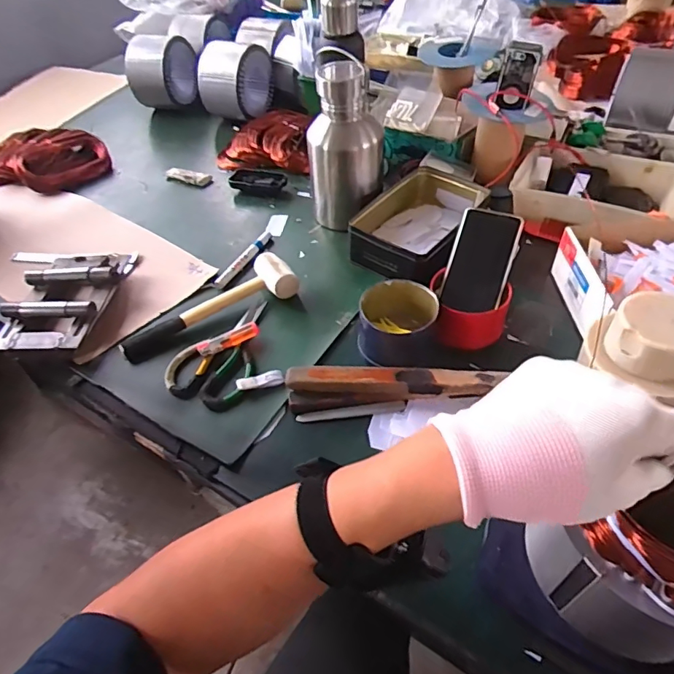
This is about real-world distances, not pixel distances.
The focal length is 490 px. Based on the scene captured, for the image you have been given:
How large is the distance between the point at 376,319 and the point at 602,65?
0.986 meters

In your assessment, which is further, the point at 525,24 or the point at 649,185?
the point at 525,24

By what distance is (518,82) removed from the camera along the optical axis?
813 mm

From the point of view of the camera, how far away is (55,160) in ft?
3.572

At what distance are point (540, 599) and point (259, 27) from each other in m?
1.325

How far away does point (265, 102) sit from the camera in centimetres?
113.6

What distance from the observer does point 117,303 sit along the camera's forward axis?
750 mm

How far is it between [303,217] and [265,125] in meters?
0.281

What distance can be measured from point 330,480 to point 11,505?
1.437m

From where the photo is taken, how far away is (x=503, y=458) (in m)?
0.247

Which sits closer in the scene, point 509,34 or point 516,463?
point 516,463

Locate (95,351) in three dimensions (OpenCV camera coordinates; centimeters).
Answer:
(-33.9, 2.1, 68.6)

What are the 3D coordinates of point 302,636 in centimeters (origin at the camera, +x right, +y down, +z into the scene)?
(-4.3, 37.5, 61.2)

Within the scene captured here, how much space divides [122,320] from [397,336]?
0.413 meters

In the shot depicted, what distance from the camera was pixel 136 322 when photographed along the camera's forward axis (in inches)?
28.26

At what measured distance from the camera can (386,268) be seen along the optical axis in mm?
746

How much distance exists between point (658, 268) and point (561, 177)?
0.912 feet

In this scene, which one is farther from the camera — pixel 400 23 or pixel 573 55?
pixel 400 23

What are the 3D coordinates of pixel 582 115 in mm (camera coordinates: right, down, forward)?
(514, -464, 1022)

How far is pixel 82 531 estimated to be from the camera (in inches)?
51.81

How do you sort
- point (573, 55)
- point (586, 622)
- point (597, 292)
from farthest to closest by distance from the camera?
point (573, 55) → point (597, 292) → point (586, 622)

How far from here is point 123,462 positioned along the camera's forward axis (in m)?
1.489

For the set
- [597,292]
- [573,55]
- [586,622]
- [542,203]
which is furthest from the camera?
[573,55]
